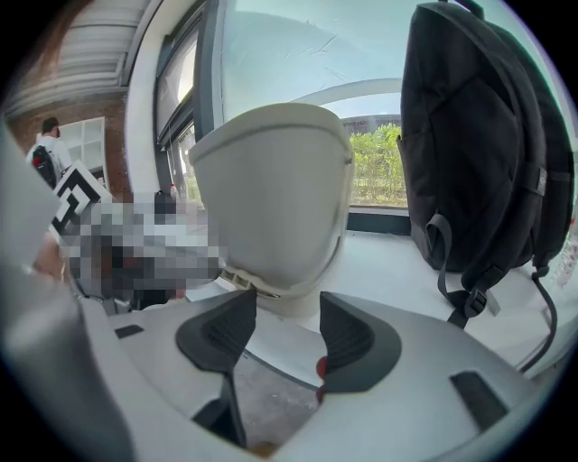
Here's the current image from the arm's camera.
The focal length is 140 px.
sensor-to-spot at pixel (210, 300) distance	2.9 inches.
further back: the spot at pixel (369, 210) or the spot at pixel (228, 113)	The spot at pixel (228, 113).
direct distance the spot at pixel (394, 232)–the spot at pixel (369, 210)	3.3 inches.
d(the spot at pixel (228, 113), the spot at pixel (397, 244))	30.6 inches.
